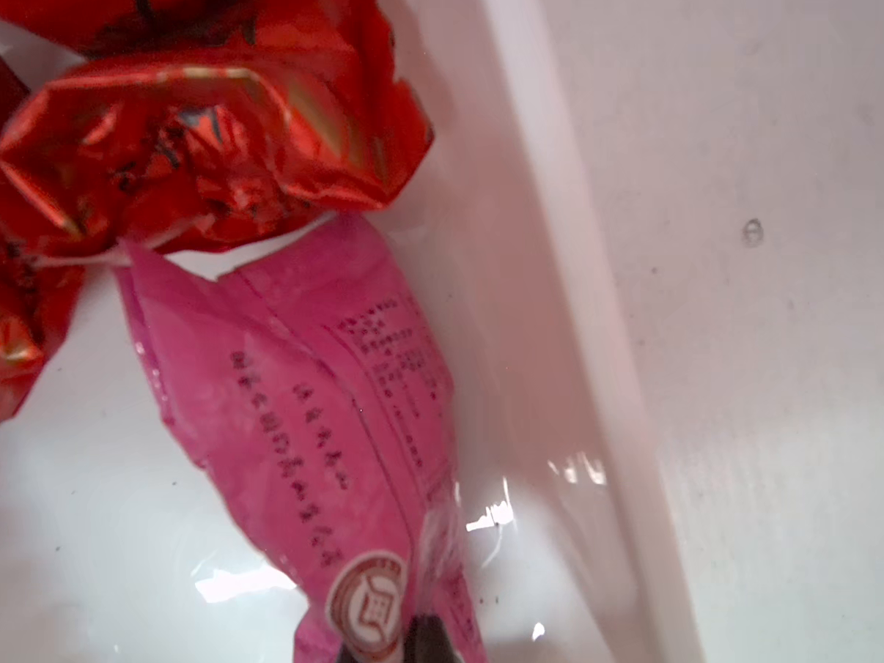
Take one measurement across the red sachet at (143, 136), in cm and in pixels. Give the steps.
True size ≈ 7.2 cm
Endpoints: (8, 172), (393, 70)
Apparent size = √((393 − 8)² + (172 − 70)²) = 398 px
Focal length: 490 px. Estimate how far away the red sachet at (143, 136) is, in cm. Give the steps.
Depth = focal length × true size ÷ apparent size = 490 × 7.2 ÷ 398 = 8.9 cm
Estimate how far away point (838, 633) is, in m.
0.136
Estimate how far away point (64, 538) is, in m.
0.144
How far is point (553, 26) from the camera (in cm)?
11.2
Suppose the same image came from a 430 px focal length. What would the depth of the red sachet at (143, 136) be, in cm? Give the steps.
Depth = focal length × true size ÷ apparent size = 430 × 7.2 ÷ 398 = 7.8 cm
